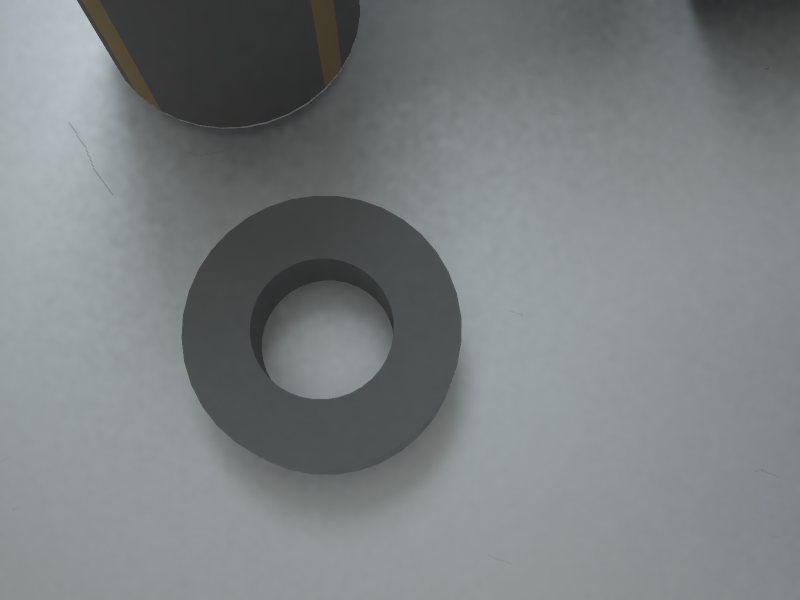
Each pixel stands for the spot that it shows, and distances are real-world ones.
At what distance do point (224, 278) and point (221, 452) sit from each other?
0.137 feet

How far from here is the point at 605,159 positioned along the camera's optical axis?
24.0 cm

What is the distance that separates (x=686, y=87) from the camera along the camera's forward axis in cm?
24.5

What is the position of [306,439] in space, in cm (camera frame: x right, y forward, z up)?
(-2.0, 20.4, -3.0)

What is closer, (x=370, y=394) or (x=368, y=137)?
(x=370, y=394)

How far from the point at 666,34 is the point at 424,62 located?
0.211ft

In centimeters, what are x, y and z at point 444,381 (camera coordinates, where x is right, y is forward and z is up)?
(1.0, 20.7, -1.8)

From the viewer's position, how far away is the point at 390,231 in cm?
21.5

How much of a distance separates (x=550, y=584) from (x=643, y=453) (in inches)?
1.47

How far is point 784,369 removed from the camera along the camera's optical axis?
227 millimetres

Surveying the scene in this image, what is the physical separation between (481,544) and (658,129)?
113mm

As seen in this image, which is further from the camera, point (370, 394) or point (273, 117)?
point (273, 117)

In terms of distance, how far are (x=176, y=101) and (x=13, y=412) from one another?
83 millimetres

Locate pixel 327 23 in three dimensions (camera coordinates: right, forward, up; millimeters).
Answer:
(-16, 215, 63)

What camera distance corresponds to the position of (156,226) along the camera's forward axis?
0.773 feet

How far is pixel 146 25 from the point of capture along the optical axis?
0.627 ft

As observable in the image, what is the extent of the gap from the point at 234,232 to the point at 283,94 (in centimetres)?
3.7

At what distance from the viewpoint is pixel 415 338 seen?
0.687ft

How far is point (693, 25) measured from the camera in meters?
0.249

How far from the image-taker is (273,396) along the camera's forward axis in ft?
0.677
